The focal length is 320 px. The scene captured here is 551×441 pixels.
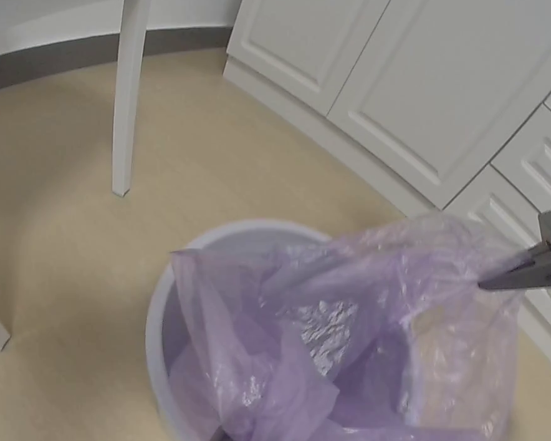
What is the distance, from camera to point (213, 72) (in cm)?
104.7

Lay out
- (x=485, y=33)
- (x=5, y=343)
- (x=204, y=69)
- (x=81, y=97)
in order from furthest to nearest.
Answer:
(x=204, y=69)
(x=81, y=97)
(x=485, y=33)
(x=5, y=343)

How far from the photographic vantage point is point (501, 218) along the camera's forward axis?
2.361 ft

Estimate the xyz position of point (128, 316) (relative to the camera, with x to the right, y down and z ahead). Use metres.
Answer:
(-0.209, 0.135, 0.421)

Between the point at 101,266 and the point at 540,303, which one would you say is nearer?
the point at 101,266

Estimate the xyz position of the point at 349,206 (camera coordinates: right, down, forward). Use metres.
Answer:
(0.185, -0.037, 0.809)

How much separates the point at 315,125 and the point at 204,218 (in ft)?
1.642

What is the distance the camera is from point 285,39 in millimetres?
857

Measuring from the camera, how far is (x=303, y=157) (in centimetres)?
87.9

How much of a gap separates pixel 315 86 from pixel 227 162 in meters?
0.350

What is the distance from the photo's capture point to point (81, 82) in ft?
2.476

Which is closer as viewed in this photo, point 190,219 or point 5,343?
point 5,343

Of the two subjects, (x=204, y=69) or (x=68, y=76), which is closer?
(x=68, y=76)

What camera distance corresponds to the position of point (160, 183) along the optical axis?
61.8cm

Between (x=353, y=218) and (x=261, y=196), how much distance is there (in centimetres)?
23.8

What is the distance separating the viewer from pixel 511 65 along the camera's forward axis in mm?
578

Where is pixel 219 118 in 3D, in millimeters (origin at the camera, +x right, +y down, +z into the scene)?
(-149, -277, 858)

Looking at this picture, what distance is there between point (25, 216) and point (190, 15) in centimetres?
90.7

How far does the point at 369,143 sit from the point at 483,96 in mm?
306

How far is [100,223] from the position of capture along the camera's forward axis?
50.3 cm

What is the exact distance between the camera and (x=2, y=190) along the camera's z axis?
1.517 feet

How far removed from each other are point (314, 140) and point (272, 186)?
30.0cm

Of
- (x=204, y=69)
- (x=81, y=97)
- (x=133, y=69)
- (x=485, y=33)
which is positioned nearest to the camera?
(x=133, y=69)
